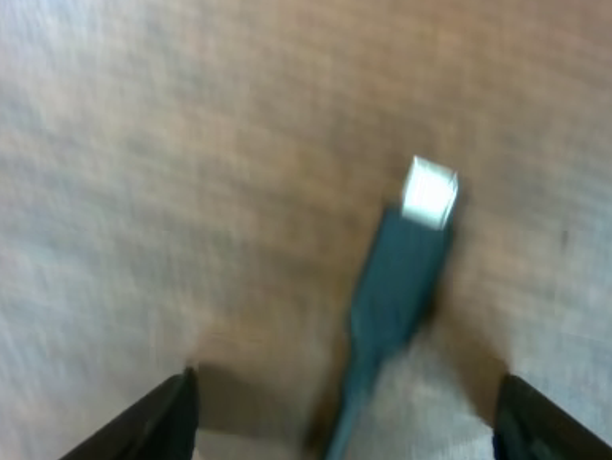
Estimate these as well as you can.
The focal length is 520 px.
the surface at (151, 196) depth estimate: 0.088 m
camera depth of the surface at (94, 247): 0.092 m
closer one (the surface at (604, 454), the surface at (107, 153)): the surface at (604, 454)
